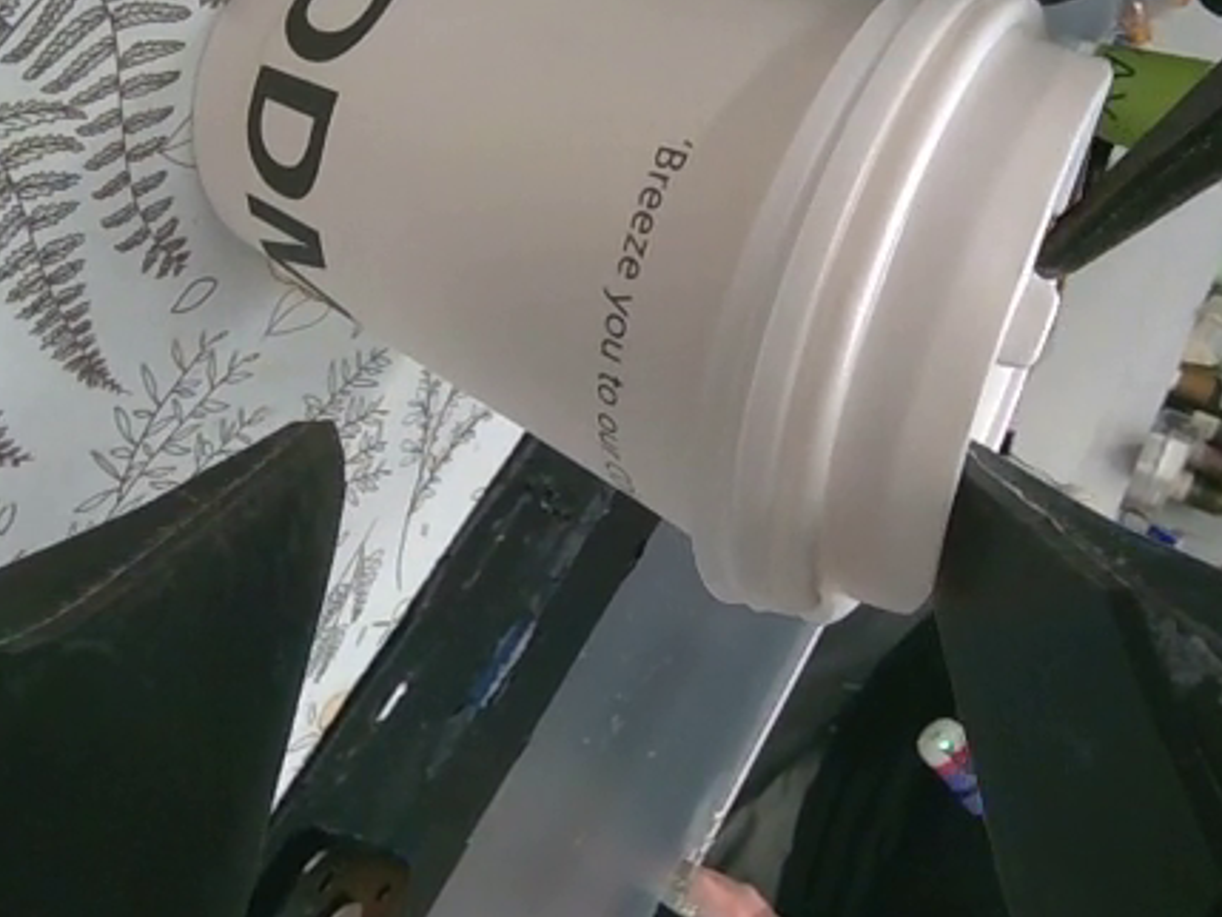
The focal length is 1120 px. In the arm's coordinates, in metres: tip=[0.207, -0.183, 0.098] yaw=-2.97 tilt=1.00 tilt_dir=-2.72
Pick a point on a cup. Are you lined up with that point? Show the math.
Cup: at (710, 223)
Spot straight below the gripper: (581, 432)
Error right in the image ≈ 0.005 m
Error up in the image ≈ 0.038 m
Image right, in the arm's axes = (cos(yaw), sin(yaw)) = (cos(-2.97), sin(-2.97)) = (-0.985, -0.171)
Image up, in the arm's axes = (-sin(yaw), cos(yaw)) = (0.171, -0.985)
Move = error right × image right + error up × image up = 0.005 × (-0.985, -0.171) + 0.038 × (0.171, -0.985) = (0.002, -0.038) m
Goal = tip + move = (0.207, -0.183) + (0.002, -0.038) = (0.209, -0.221) m
Distance to move = √(0.002² + (-0.038)²) = 0.038 m
Lined up (within 0.02 m)? 0.038 ≥ 0.02, so no
